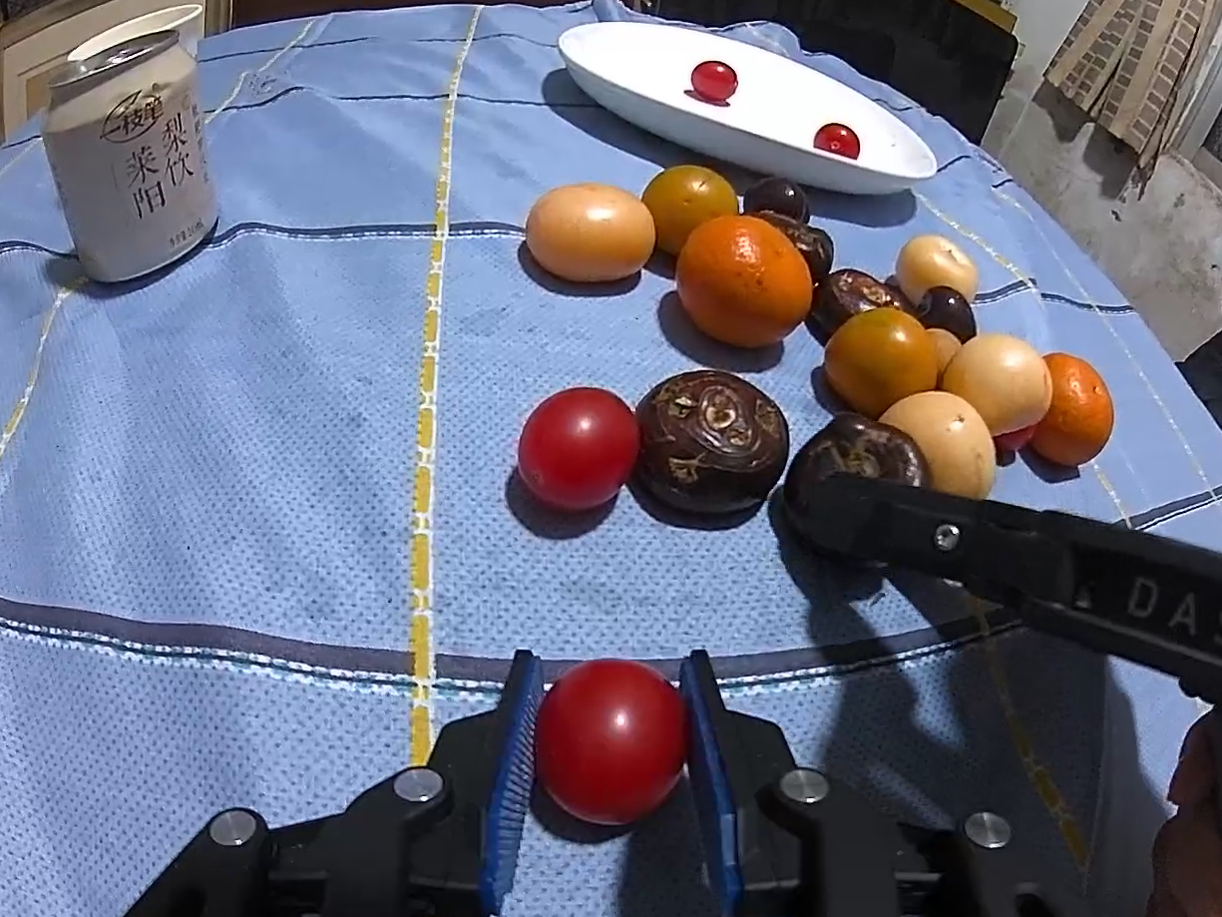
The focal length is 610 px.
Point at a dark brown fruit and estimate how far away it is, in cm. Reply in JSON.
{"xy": [714, 441], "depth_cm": 15.1}
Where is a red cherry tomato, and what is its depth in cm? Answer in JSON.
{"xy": [609, 728], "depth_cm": 10.0}
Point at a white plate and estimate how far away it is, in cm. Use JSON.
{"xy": [636, 67], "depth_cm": 34.9}
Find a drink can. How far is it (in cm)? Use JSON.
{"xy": [144, 175], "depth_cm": 14.2}
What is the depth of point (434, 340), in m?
0.18
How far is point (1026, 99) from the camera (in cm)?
110.4
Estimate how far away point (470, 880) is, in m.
0.06
